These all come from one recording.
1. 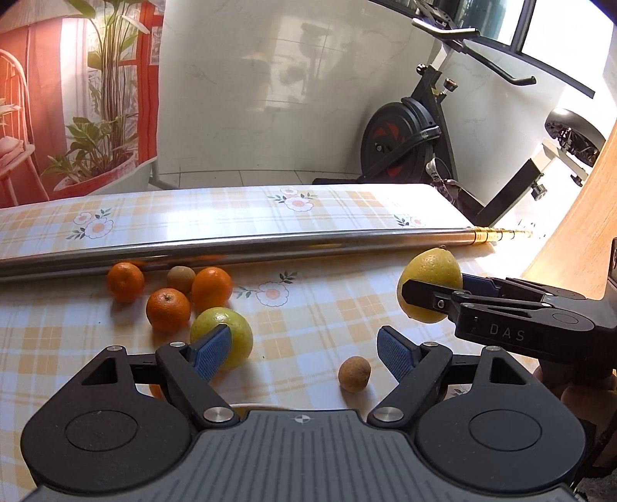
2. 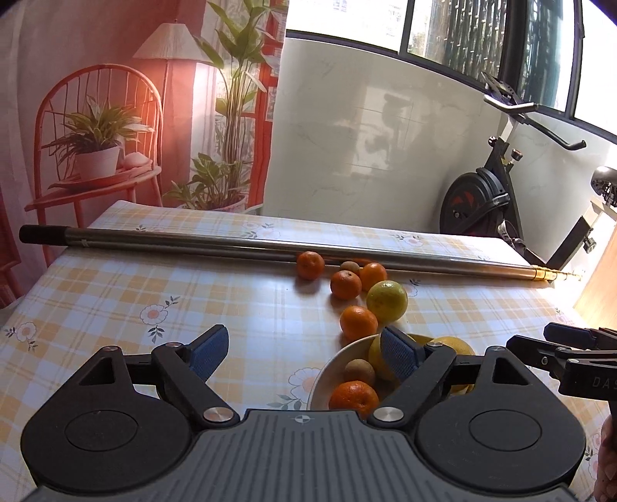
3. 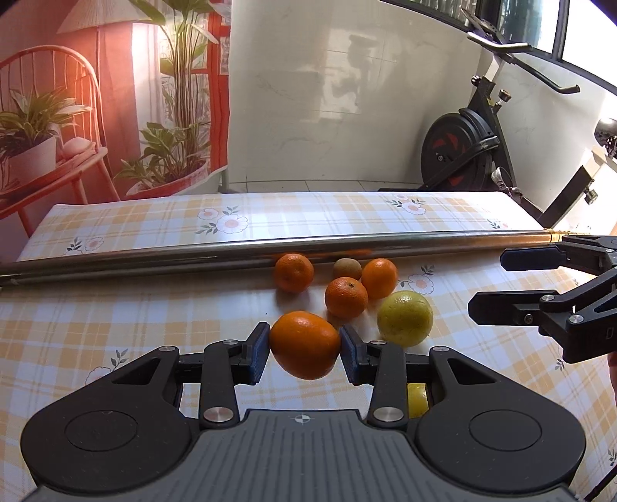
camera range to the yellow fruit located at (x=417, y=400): 14.9 cm
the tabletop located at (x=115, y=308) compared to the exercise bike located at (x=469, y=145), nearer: the tabletop
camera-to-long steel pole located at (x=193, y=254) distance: 25.8 cm
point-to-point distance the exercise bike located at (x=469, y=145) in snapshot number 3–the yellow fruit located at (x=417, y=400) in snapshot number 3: 119.8 cm
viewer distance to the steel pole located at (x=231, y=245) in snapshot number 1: 27.0 cm
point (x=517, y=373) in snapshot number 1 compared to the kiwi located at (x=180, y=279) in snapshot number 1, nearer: point (x=517, y=373) in snapshot number 1
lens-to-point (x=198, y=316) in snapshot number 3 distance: 23.5 cm
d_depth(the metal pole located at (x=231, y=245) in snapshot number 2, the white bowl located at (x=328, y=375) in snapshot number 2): 14.8 cm
